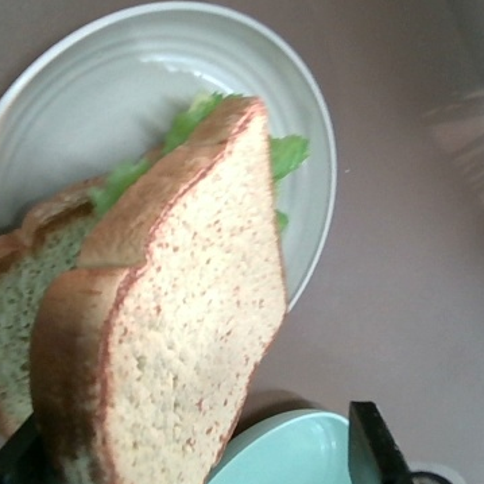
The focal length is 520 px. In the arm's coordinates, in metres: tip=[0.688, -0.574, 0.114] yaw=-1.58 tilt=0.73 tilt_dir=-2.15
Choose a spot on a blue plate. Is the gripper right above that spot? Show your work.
Blue plate: pixel (281, 483)
Spot straight below the gripper: (201, 408)
Offset right in the image ~ 0.126 m
Offset up in the image ~ -0.245 m
Image right, in the arm's axes = (cos(yaw), sin(yaw)) = (cos(-1.58), sin(-1.58)) = (-0.009, -1.000)
Image up, in the arm's axes = (-sin(yaw), cos(yaw)) = (1.000, -0.009)
Move = offset right * image right + offset up * image up = 0.126 * (-0.009, -1.000) + (-0.245) * (1.000, -0.009) = (-0.246, -0.124) m
Goal = tip + move = (0.688, -0.574) + (-0.246, -0.124) = (0.442, -0.698) m
Distance to move = sqrt((-0.246)**2 + (-0.124)**2) = 0.275 m
Lined up (within 0.02 m)? 0.275 >= 0.02, so no
